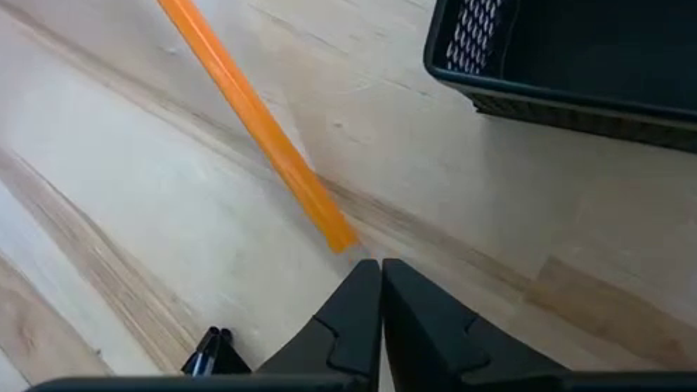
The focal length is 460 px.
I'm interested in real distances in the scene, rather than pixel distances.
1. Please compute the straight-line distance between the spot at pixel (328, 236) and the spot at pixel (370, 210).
Approximately 0.5in
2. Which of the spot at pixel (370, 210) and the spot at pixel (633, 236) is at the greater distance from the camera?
The spot at pixel (370, 210)
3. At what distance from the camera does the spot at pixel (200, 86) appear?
Approximately 5.7in
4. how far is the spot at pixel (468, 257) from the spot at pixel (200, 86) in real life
Approximately 3.8in
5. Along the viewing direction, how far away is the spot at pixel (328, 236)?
Approximately 4.5in
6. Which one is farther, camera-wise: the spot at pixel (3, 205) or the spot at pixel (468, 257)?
The spot at pixel (3, 205)
